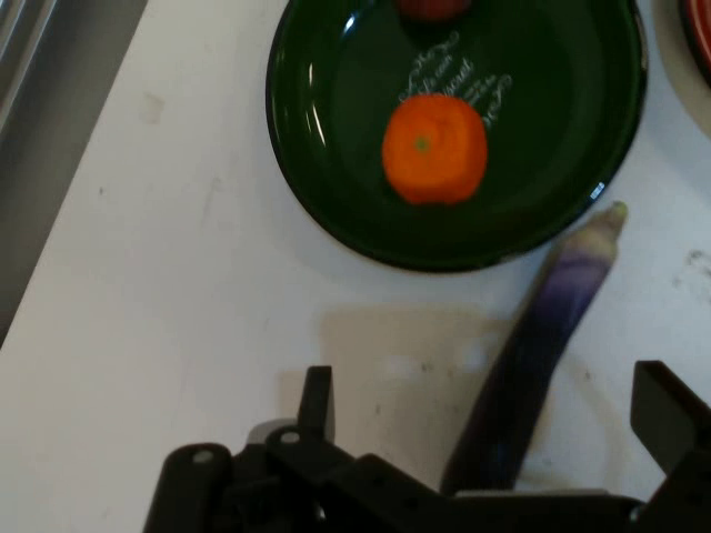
Question: How long would a straight line from the purple eggplant at pixel x=544, y=334 to the surface at x=332, y=320 be, in cm? A rough figure will do. Answer in JSON.
Answer: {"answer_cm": 14}

Question: The surface at x=619, y=67 or the surface at x=282, y=287, farther from camera? Answer in JSON.
Answer: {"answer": "surface at x=282, y=287"}

Question: How far from the surface at x=619, y=67 is the surface at x=624, y=302, in cm? A rough figure will do. Answer in JSON.
Answer: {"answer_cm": 14}

Question: Depth estimate for the purple eggplant at pixel x=544, y=334, please. (in cm) A rough figure will do. Answer in JSON.
Answer: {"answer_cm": 38}

Question: Not the pixel distance, the real one: how far is the surface at x=29, y=207 from the surface at x=487, y=238, in cm? A rough figure will do. Answer in JSON.
Answer: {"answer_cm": 41}

Question: Let me know the depth of the surface at x=624, y=302. (in cm) A rough figure will do. Answer in JSON.
Answer: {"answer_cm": 40}

Question: Along the viewing direction, how far away is the surface at x=332, y=320, in cm? A rough figure will do. Answer in JSON.
Answer: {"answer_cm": 44}

